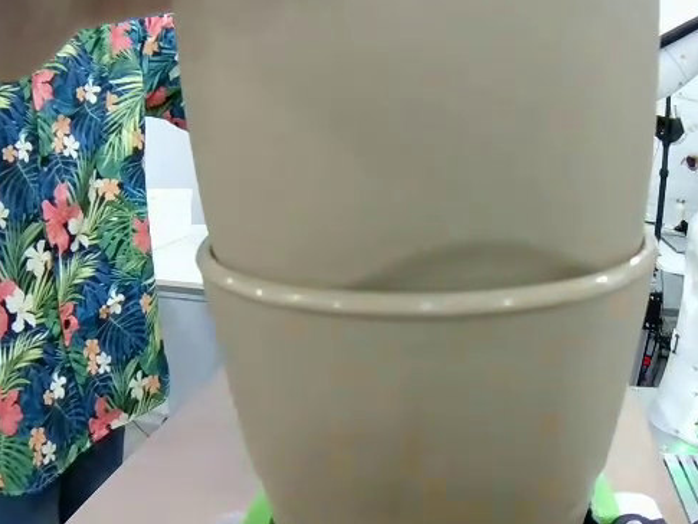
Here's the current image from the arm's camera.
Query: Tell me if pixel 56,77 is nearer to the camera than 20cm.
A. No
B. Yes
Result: A
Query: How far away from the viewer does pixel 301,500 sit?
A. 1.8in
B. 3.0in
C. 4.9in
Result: B
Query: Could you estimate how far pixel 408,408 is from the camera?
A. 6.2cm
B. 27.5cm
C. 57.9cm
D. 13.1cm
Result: A
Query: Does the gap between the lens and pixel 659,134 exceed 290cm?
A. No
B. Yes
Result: A
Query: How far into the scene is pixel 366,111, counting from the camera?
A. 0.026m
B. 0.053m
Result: B
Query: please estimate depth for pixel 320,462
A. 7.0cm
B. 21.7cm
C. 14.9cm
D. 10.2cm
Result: A
